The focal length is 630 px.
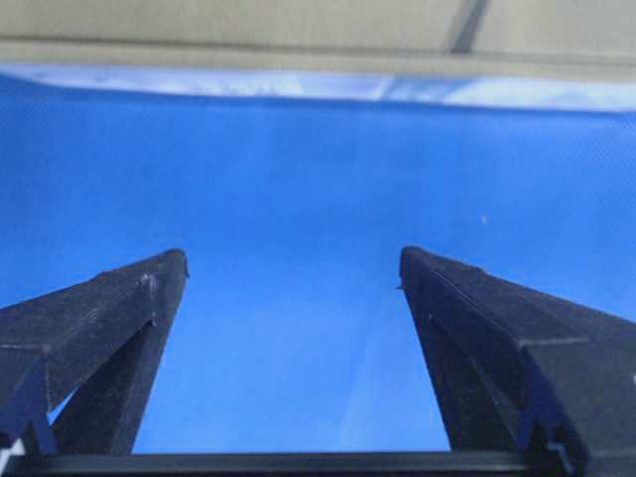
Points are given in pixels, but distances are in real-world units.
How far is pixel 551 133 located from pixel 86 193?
179 mm

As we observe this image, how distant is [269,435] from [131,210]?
10.5cm

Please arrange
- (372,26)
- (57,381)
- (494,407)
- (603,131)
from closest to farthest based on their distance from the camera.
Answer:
(57,381) → (494,407) → (372,26) → (603,131)

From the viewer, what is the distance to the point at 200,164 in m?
0.245

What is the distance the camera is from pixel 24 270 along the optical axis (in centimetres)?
24.9

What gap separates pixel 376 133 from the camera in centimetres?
24.2

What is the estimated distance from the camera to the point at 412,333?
24.8 cm

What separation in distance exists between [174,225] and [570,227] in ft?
0.501

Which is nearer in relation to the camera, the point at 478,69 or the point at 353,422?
the point at 478,69

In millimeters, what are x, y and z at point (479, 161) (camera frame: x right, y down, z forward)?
(66, -28, 240)

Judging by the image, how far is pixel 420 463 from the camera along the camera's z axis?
75mm

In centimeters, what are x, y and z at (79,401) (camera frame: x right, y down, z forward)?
(-4.4, 3.2, 12.1)

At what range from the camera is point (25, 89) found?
241 mm

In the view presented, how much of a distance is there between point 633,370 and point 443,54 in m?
0.100

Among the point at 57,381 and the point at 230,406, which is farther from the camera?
the point at 230,406

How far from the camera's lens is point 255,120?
0.796 ft

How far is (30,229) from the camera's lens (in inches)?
9.74

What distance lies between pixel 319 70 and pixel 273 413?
0.147 meters

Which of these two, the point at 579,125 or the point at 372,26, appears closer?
the point at 372,26

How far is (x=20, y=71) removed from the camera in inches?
6.92

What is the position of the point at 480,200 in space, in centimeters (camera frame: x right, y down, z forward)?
(6.7, -1.3, 24.2)

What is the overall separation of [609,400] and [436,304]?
55 millimetres

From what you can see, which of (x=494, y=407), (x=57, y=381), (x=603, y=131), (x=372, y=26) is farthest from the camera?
(x=603, y=131)
